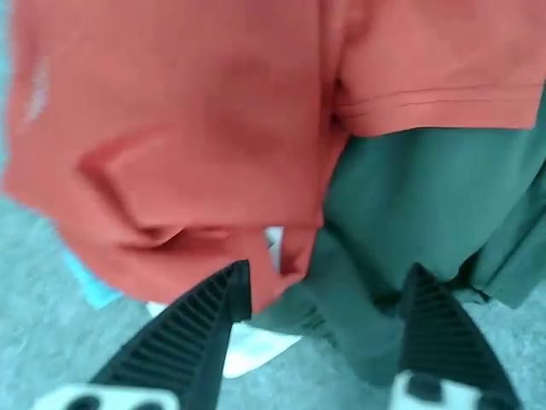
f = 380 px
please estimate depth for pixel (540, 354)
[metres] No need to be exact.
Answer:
0.24 m.
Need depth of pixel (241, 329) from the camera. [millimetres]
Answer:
249 mm.
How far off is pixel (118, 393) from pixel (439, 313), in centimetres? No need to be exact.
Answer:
8 cm.
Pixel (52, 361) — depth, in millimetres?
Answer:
267 mm.
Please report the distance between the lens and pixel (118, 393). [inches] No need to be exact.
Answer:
3 in.
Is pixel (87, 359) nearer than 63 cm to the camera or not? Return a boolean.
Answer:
True
